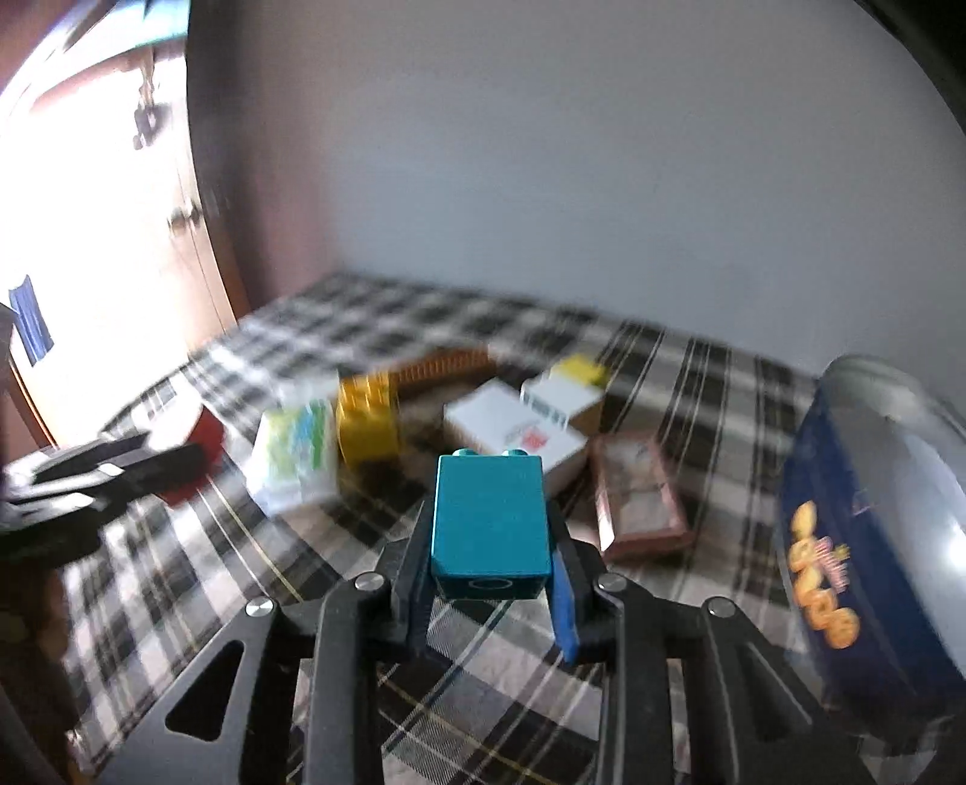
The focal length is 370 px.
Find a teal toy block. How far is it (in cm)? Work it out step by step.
Position in the image: (489, 526)
Edge pixels: (432, 524), (549, 527)
Apparent size = √((549 − 432)² + (527 − 524)²) = 117 px
Real size ≈ 3.3 cm
Distance = focal length × real size / apparent size = 370 × 3.3 / 117 = 10.4 cm
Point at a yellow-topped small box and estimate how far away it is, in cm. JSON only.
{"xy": [573, 371], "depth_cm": 23.2}
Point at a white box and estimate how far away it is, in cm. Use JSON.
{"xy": [513, 432], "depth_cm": 18.9}
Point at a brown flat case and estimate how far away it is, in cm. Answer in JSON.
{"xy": [636, 496], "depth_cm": 16.7}
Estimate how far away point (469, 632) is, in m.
0.131
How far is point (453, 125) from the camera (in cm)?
32.2
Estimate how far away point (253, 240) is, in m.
0.675
